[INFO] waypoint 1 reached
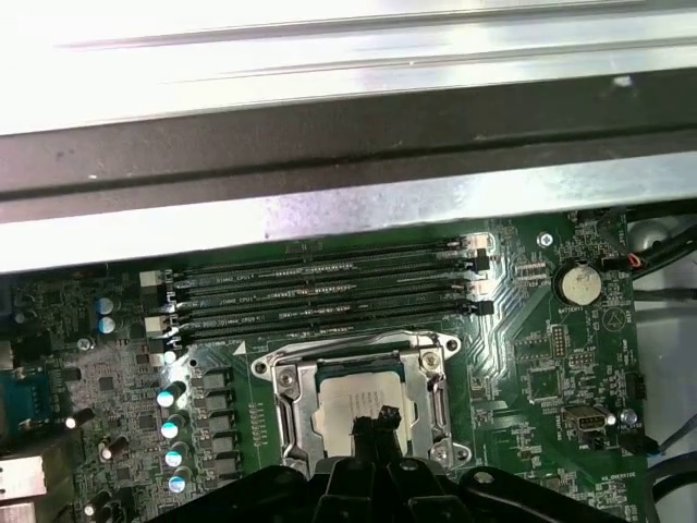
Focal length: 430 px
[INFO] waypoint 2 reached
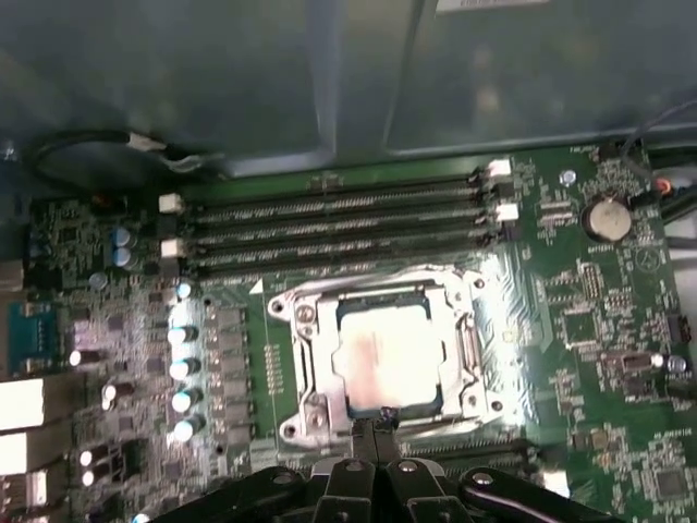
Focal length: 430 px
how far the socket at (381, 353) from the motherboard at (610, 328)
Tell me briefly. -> Measured point to point, the socket at (381, 353) and the motherboard at (610, 328) are 111 millimeters apart.
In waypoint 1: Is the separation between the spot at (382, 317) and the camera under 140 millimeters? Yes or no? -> No.
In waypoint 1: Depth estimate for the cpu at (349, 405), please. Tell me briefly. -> The camera sees the cpu at (349, 405) at a depth of 207 millimeters.
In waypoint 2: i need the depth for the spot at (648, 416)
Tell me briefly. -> From where the picture was taken, the spot at (648, 416) is about 199 millimeters away.
